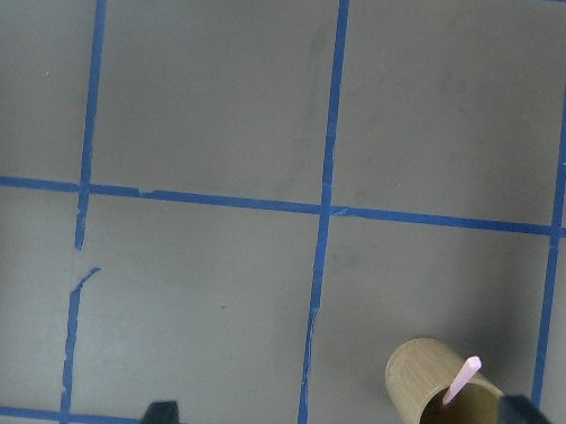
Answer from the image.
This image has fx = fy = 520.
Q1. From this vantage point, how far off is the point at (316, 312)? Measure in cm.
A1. 52.9

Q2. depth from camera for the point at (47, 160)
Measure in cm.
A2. 53.1

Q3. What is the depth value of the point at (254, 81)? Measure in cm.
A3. 52.5

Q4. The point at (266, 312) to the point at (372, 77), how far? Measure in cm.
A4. 25.9

